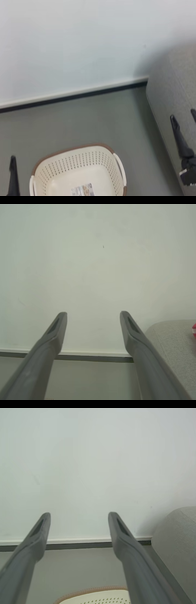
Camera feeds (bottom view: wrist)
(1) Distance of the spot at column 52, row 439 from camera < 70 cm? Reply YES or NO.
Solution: YES
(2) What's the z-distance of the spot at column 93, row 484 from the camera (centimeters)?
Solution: 58.5 cm
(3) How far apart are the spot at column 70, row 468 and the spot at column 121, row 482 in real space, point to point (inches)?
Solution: 8.8 in
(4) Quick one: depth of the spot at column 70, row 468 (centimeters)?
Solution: 52.0 cm
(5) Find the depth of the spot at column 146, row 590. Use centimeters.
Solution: 7.1 cm
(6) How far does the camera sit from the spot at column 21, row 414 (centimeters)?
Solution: 38.5 cm
